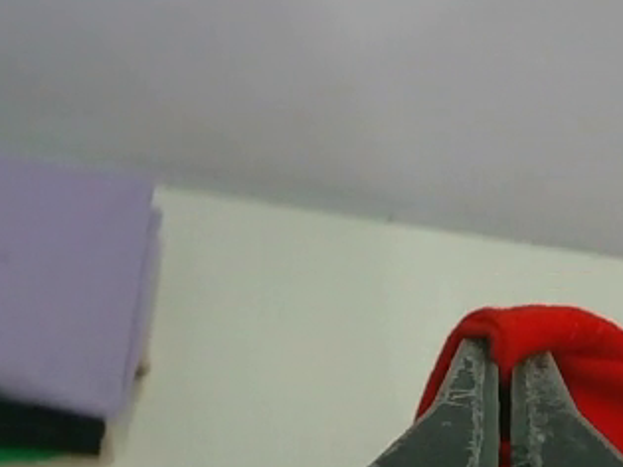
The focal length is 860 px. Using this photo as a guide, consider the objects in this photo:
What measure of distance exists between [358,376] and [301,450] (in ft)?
0.31

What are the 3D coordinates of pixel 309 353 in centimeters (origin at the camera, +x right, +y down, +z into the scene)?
(0.1, 10.8, 78.8)

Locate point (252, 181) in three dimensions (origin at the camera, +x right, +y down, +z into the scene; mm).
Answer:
(-55, -53, 910)

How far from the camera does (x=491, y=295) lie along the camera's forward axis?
2.923 feet

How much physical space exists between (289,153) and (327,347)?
0.678 feet

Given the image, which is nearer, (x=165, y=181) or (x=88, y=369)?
(x=88, y=369)

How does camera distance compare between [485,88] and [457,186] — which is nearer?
[485,88]

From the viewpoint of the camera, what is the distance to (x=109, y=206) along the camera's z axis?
736 millimetres

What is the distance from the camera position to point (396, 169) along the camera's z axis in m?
0.90

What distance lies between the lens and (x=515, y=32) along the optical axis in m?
0.78

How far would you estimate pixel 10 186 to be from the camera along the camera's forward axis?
28.60 inches

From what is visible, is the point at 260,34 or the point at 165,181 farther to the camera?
the point at 165,181

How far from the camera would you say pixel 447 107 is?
0.84 metres

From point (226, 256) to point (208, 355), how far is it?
0.376 ft

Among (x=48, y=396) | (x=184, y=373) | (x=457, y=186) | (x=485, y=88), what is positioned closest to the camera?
(x=48, y=396)

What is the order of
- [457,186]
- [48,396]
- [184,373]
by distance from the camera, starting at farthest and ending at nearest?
[457,186] > [184,373] > [48,396]

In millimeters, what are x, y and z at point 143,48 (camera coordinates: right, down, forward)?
(-138, -159, 792)

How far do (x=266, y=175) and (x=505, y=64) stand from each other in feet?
0.88

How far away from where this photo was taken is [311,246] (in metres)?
0.88

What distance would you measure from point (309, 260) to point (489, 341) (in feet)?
2.41

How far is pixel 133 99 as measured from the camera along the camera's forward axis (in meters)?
0.83

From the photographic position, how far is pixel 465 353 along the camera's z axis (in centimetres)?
12.8

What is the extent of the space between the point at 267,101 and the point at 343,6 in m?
0.12
